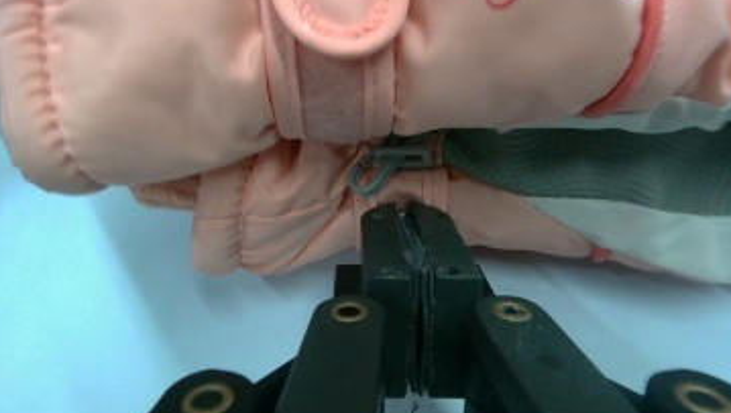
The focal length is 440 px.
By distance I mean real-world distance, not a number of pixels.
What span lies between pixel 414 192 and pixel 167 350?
0.088 m

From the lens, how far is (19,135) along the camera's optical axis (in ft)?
0.301

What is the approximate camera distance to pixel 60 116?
0.093m

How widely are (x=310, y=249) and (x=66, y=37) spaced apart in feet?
0.232

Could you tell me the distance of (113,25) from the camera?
0.289 feet

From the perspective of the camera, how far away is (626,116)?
10.5 centimetres

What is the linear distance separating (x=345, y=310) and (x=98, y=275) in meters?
0.117

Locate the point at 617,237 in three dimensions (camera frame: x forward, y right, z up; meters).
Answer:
(0.124, 0.071, -0.009)

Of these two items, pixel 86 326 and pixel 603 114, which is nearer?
pixel 603 114

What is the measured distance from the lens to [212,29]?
3.48 inches

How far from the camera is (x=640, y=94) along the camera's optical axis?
0.311 feet

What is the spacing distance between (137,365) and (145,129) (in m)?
0.076

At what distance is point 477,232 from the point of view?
0.116 m

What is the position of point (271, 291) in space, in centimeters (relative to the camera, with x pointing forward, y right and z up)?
(13.8, -2.9, -2.7)

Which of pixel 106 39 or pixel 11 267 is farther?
pixel 11 267

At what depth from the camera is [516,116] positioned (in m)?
0.101

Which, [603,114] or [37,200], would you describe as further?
[37,200]

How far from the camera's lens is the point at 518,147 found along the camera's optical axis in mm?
132

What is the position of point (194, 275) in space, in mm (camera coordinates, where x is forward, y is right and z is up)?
(145, -56, -23)

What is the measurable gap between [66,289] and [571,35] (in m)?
0.165

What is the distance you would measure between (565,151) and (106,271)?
15.3cm
